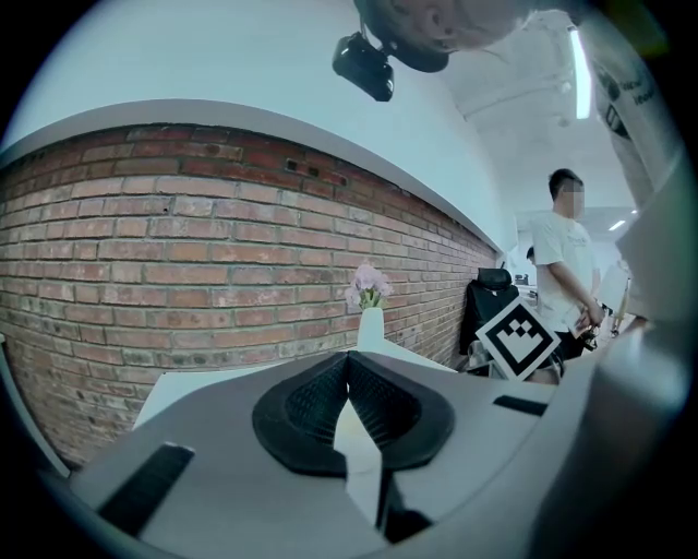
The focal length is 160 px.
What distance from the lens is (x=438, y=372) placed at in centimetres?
7.4

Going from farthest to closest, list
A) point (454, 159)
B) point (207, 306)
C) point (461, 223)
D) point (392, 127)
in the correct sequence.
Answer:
1. point (461, 223)
2. point (454, 159)
3. point (392, 127)
4. point (207, 306)

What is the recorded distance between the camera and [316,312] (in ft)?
1.717

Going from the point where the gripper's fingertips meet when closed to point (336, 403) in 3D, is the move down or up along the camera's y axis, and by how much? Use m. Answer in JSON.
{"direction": "down", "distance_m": 0.027}

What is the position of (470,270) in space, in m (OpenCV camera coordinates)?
(1.134, -0.059, 1.323)

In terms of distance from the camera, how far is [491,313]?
3.698 feet

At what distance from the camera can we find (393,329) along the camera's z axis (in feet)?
2.415

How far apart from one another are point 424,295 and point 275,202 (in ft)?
2.749

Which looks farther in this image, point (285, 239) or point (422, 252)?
point (422, 252)

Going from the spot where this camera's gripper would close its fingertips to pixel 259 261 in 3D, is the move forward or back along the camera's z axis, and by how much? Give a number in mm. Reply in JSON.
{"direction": "forward", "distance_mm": 308}

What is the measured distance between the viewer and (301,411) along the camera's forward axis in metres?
0.063

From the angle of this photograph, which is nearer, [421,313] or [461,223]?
[421,313]

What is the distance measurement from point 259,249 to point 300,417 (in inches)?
17.41

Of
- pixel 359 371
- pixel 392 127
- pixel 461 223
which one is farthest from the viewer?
pixel 461 223

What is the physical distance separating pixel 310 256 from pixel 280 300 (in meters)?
0.162

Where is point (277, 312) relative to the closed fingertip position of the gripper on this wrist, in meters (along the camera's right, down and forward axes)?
(-0.215, 0.053, 0.344)

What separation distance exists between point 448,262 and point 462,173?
64.5cm

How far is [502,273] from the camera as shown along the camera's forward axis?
48.51 inches

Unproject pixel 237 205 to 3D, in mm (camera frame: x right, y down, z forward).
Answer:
(-298, -190, 374)

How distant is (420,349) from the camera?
35.13 inches

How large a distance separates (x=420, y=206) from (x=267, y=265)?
31.59 inches

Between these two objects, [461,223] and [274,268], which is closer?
[274,268]

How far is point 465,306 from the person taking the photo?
1.287 metres

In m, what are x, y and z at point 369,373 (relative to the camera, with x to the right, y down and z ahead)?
(0.012, 0.054, 0.084)

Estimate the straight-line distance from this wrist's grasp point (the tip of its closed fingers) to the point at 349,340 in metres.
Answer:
0.524

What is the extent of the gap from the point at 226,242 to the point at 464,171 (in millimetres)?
1427

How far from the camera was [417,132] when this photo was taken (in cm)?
58.1
